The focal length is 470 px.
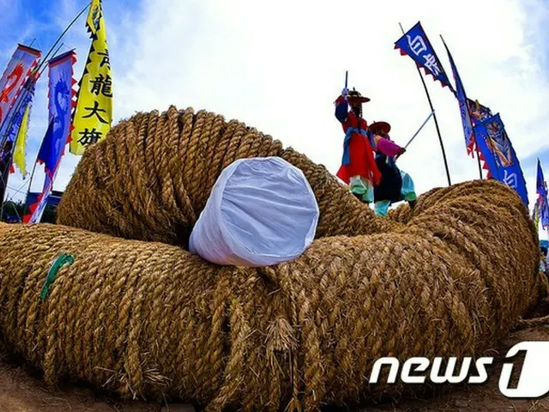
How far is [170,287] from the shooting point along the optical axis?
146 centimetres

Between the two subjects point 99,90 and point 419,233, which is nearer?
point 419,233

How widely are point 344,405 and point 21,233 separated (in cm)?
135

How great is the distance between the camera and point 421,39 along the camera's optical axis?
692 cm

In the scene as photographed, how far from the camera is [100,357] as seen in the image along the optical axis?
1430mm

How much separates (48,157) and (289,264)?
280 inches

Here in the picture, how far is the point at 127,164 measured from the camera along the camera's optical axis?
80.6 inches

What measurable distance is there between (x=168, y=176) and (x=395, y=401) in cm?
121

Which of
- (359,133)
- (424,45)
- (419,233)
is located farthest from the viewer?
(424,45)

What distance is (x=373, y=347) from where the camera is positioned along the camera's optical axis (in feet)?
4.77

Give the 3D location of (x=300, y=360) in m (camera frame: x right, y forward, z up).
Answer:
(0.08, 1.37, -0.44)

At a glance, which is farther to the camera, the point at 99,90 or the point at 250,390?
the point at 99,90

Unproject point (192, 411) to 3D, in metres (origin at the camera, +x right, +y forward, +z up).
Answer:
(-0.24, 1.40, -0.61)

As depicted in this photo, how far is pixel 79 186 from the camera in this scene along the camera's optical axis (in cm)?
216

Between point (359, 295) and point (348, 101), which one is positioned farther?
point (348, 101)

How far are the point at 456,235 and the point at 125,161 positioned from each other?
1.40m

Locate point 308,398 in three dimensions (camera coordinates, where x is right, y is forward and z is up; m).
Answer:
(0.10, 1.34, -0.54)

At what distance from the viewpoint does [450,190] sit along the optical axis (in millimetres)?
2432

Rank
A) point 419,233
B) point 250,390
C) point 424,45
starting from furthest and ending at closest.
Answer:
point 424,45 > point 419,233 > point 250,390

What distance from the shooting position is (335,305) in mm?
1450

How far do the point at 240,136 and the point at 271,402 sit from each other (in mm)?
1199

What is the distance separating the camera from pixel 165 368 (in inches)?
55.3

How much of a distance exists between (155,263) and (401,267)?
81 cm
